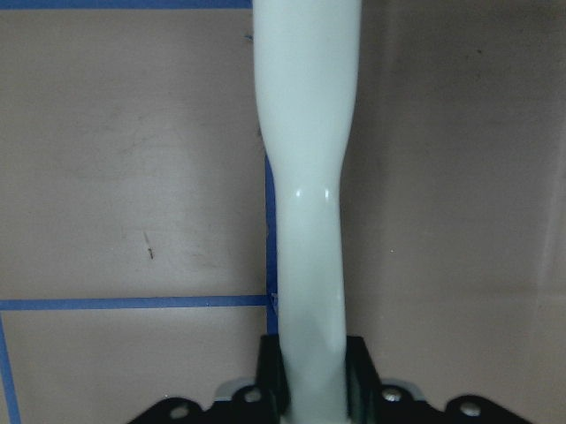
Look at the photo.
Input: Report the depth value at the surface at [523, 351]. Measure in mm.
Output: around 376 mm
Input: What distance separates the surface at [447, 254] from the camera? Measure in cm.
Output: around 35.3 cm
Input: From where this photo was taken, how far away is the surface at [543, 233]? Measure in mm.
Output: around 350 mm
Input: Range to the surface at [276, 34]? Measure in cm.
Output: around 14.8 cm
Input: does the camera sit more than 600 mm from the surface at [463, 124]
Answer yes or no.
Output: no
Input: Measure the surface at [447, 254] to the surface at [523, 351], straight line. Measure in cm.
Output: around 12.4 cm
